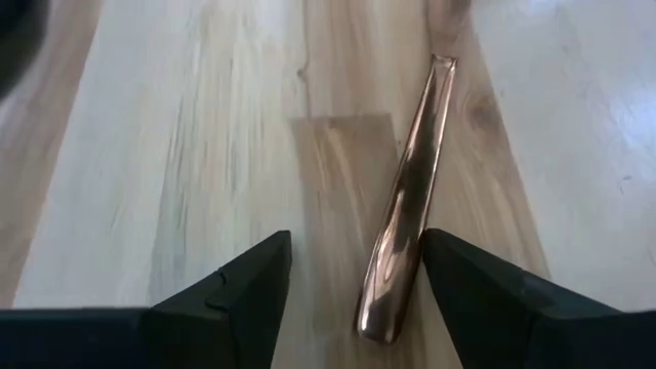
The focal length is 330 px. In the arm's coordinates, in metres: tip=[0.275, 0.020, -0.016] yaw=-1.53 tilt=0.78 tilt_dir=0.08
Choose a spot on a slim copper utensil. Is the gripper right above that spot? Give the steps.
Slim copper utensil: pixel (397, 252)
Where the gripper would land: (360, 245)
Offset right in the image: about 0.011 m
Offset up in the image: about -0.003 m
Image right, in the arm's axes = (cos(yaw), sin(yaw)) = (cos(-1.53), sin(-1.53)) = (0.041, -0.999)
Image up, in the arm's axes = (-sin(yaw), cos(yaw)) = (0.999, 0.041)
Move = offset right * image right + offset up * image up = 0.011 * (0.041, -0.999) + (-0.003) * (0.999, 0.041) = (-0.003, -0.011) m
Target = tip + move = (0.275, 0.020) + (-0.003, -0.011) = (0.272, 0.009) m
Distance to move = sqrt((-0.003)^2 + (-0.011)^2) = 0.011 m
Lined up (within 0.02 m)? 0.011 < 0.02, so yes
